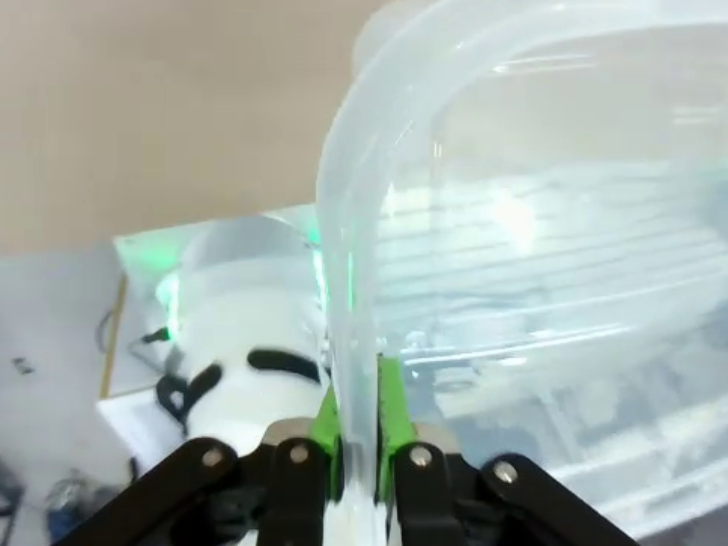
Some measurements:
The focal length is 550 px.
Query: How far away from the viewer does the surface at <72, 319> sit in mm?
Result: 1461 millimeters
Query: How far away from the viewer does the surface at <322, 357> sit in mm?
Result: 430 millimeters
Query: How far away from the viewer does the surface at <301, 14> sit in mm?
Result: 283 millimeters
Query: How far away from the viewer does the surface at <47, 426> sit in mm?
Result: 1697 millimeters
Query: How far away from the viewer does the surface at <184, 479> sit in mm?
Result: 97 millimeters
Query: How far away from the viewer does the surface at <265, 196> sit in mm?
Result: 351 millimeters
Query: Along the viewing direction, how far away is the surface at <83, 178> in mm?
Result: 313 millimeters
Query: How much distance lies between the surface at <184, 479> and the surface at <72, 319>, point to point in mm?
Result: 1599 millimeters
